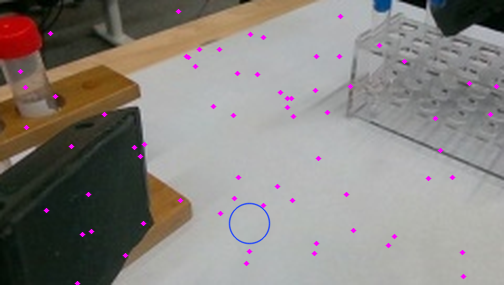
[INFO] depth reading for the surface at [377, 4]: 32.3 cm
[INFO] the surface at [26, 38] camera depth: 21.1 cm
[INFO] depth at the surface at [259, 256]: 27.2 cm
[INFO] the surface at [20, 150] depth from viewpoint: 22.9 cm
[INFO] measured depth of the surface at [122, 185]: 8.5 cm
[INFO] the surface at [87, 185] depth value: 7.5 cm
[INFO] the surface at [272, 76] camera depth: 44.3 cm
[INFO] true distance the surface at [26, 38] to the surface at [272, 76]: 26.1 cm
